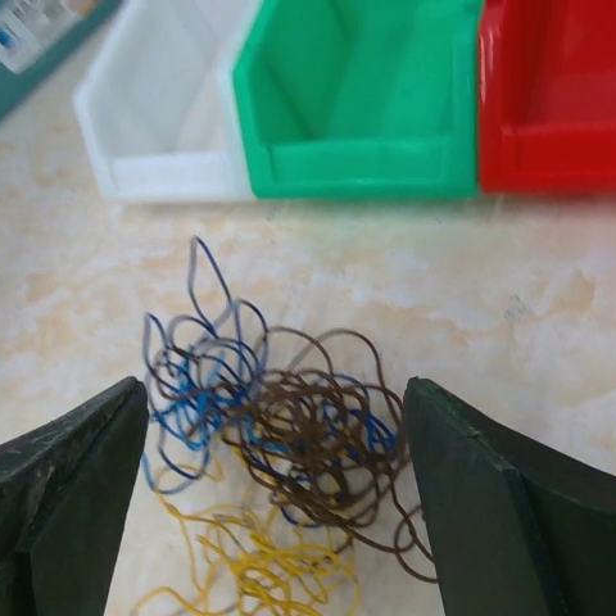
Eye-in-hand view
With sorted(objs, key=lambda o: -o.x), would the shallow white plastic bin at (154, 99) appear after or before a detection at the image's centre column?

after

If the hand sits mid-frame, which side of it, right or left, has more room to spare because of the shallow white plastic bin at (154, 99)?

right

